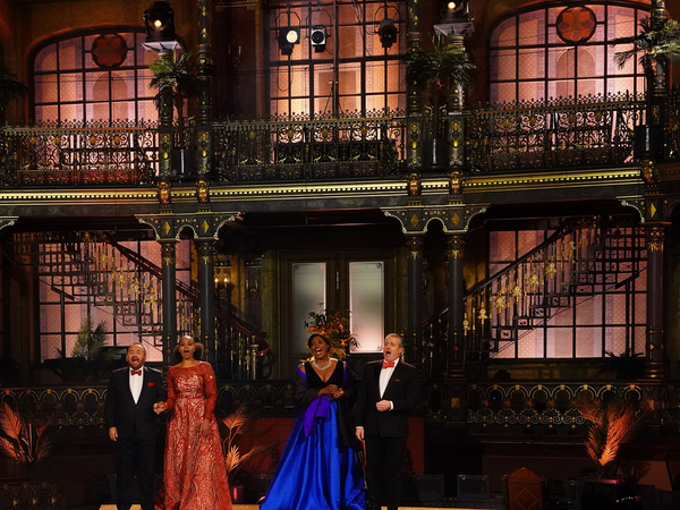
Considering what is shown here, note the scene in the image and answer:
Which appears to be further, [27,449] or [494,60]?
[494,60]

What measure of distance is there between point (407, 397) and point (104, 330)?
373 inches

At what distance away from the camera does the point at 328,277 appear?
16772 millimetres

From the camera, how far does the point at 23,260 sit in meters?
16.6

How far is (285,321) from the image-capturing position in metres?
16.7

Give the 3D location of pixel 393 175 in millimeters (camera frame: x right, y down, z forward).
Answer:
(732, -1089, 14004)

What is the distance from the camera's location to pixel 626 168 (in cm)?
1328

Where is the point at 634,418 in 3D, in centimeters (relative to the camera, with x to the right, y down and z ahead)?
(335, 187, 1185)

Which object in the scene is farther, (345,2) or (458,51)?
(345,2)

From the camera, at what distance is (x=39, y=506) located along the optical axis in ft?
32.0

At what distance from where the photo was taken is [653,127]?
13092mm

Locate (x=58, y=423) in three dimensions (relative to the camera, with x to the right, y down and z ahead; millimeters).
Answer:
(-3722, 2225, 13402)

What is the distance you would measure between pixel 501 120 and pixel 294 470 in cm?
664

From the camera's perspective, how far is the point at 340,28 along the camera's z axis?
55.1 ft

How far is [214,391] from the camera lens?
880 centimetres

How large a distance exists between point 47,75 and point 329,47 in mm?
4933

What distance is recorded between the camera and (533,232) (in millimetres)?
16220

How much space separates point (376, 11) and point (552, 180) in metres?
4.85

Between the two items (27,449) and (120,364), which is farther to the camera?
(120,364)

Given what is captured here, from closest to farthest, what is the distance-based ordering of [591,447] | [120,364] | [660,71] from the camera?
[591,447] < [660,71] < [120,364]

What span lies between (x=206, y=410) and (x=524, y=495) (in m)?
3.19

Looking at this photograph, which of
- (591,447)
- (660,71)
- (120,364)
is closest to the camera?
(591,447)

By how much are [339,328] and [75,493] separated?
4.27 m
